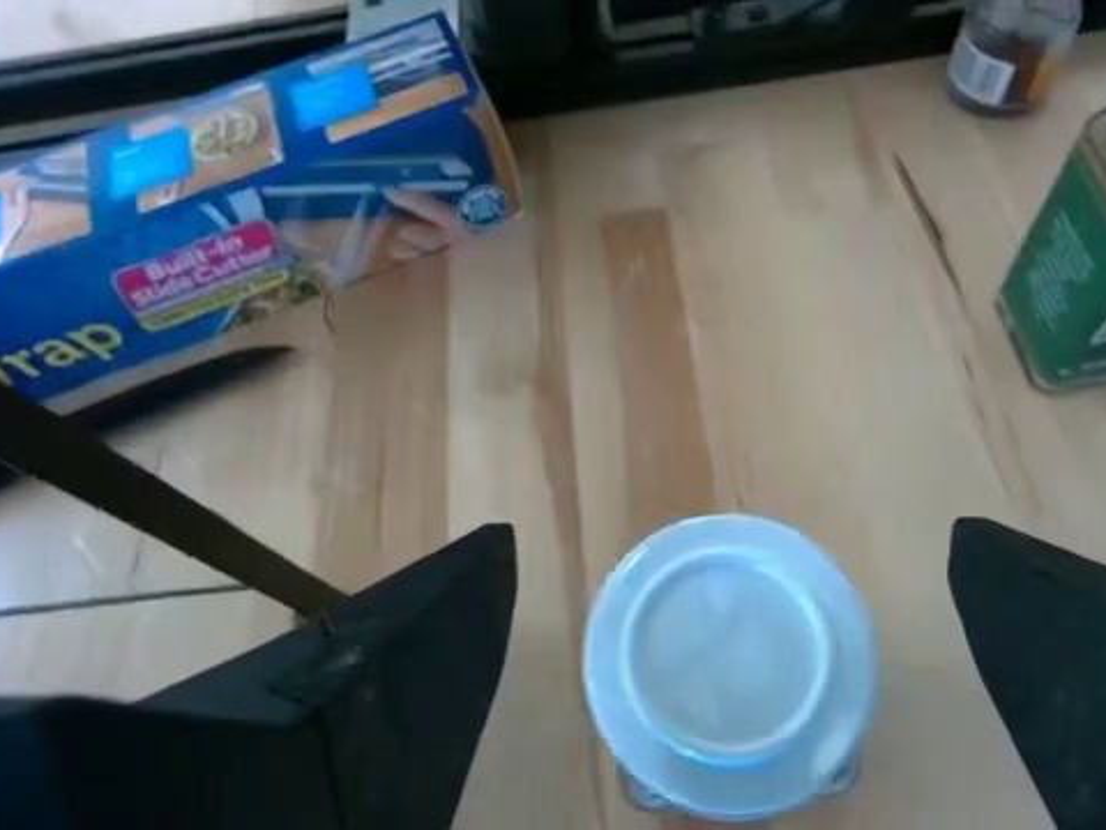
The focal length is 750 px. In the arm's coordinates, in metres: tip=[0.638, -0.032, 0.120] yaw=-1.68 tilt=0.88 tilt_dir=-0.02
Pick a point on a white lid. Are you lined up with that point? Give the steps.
White lid: pixel (726, 658)
Where the gripper would land, going straight down: (729, 576)
Gap right in the image: about -0.001 m
Gap up in the image: about -0.013 m
Image right, in the arm's axes = (cos(yaw), sin(yaw)) = (cos(-1.68), sin(-1.68)) = (-0.109, -0.994)
Image up, in the arm's axes = (-sin(yaw), cos(yaw)) = (0.994, -0.109)
Move = gap right * image right + gap up * image up = -0.001 * (-0.109, -0.994) + (-0.013) * (0.994, -0.109) = (-0.013, 0.002) m
Target = tip + move = (0.638, -0.032) + (-0.013, 0.002) = (0.625, -0.030) m
Length of the move = sqrt((-0.013)^2 + 0.002^2) = 0.013 m
Lined up (within 0.02 m)? 0.013 < 0.02, so yes
